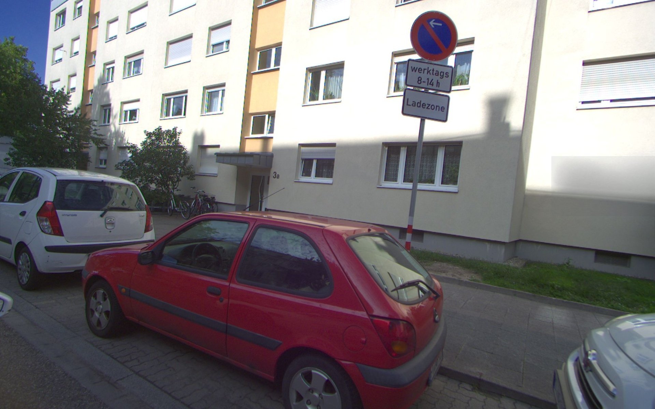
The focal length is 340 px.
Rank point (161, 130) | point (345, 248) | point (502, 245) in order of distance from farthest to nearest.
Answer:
point (161, 130) > point (502, 245) > point (345, 248)

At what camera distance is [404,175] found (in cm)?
1050

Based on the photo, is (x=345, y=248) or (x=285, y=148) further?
(x=285, y=148)

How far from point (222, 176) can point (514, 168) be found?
462 inches

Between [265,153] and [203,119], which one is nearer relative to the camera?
[265,153]

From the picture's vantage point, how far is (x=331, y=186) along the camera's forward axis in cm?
1182

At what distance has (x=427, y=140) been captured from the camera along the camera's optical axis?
4031 mm

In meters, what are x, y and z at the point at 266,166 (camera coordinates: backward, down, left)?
(-13.09, -1.78, 2.44)

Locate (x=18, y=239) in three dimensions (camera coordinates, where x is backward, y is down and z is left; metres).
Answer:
(-4.31, 0.32, 3.97)

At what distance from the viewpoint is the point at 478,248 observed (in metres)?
9.13

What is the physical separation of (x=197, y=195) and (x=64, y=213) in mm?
12453

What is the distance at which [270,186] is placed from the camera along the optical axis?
13.5 m

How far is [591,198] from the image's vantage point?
387 inches

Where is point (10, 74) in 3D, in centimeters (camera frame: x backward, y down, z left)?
(-4305, -1709, 4074)

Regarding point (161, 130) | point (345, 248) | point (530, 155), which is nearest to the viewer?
point (345, 248)

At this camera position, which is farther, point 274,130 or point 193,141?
point 193,141

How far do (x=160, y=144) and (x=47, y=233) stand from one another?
1230cm

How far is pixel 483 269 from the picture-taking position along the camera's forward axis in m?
7.80

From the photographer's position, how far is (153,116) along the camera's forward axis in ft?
62.2

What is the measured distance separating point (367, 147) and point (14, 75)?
53.7 m

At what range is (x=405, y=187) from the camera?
10.5m

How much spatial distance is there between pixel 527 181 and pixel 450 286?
5.67 m

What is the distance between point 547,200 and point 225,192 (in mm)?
12343
